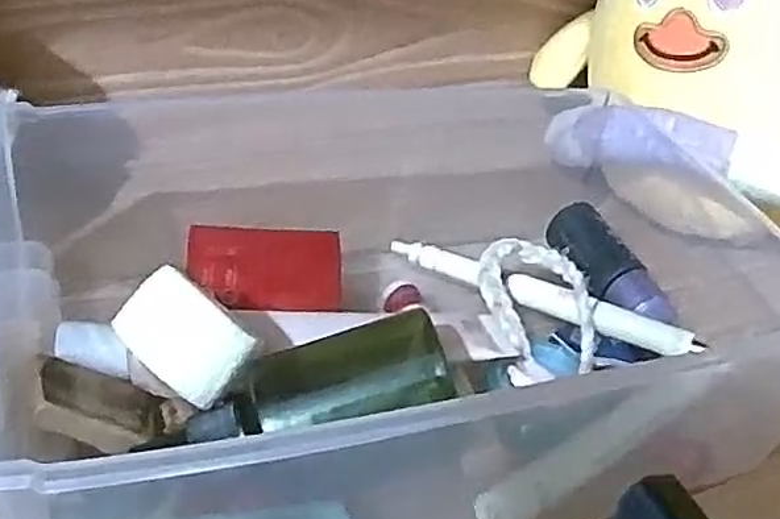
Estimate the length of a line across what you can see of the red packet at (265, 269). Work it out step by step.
True size ~ 5.5 cm
Edge pixels: (184, 265), (341, 273)
Apparent size = sqrt((341 - 184)**2 + (273 - 265)**2) = 157 px
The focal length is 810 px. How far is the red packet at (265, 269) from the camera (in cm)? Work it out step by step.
Depth = focal length * true size / apparent size = 810 * 5.5 / 157 = 28.4 cm
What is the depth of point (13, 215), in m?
0.265
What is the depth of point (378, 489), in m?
0.182
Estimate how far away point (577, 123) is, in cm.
33.7
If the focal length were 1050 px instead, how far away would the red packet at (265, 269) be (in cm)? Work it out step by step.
Depth = focal length * true size / apparent size = 1050 * 5.5 / 157 = 36.8 cm
